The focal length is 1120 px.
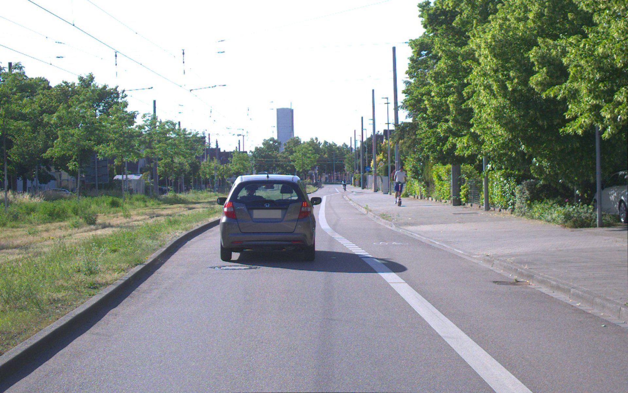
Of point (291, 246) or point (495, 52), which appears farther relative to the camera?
point (495, 52)

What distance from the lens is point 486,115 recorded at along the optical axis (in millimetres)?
30667

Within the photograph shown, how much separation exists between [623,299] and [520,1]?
20025 millimetres

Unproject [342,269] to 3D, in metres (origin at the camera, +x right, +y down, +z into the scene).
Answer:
(0.50, 1.23, 18.19)

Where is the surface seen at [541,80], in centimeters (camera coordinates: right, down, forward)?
(564, -273, 2752)

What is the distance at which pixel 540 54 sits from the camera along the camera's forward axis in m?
27.9

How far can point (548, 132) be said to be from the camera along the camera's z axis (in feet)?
95.8

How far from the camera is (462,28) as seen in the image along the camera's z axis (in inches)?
1743

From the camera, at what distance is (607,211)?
28.3 meters

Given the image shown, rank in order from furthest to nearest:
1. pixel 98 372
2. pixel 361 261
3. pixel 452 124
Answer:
pixel 452 124 → pixel 361 261 → pixel 98 372

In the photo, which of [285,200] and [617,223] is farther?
[617,223]

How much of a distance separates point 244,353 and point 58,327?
186cm

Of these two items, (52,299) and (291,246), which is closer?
(52,299)

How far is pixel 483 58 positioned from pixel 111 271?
22523 mm

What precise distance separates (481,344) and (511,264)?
26.3ft

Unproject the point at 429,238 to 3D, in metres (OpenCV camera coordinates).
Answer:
(2.83, 1.10, 26.92)

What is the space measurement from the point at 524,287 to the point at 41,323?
757cm

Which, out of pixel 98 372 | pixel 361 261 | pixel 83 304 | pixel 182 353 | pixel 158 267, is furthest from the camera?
pixel 361 261

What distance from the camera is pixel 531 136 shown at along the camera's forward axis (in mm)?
29907

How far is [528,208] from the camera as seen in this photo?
35686mm

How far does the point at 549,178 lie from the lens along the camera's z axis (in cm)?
3270

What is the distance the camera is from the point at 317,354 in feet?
31.2

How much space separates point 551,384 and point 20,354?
13.1 feet
